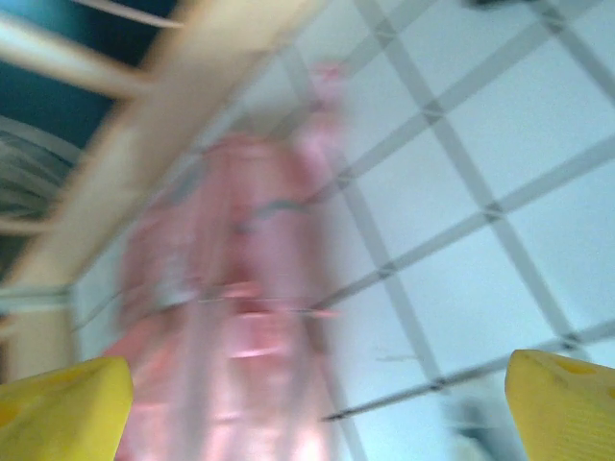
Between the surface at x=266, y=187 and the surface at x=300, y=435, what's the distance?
roughly 227 mm

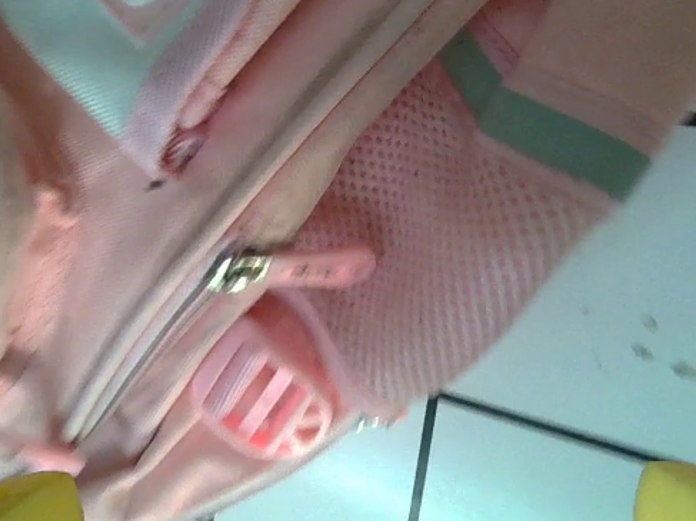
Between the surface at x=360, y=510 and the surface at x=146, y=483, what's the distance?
roughly 88 mm

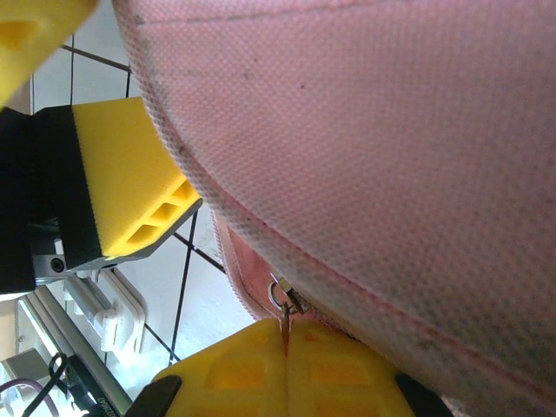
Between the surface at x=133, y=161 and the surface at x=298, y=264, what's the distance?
roughly 71 mm

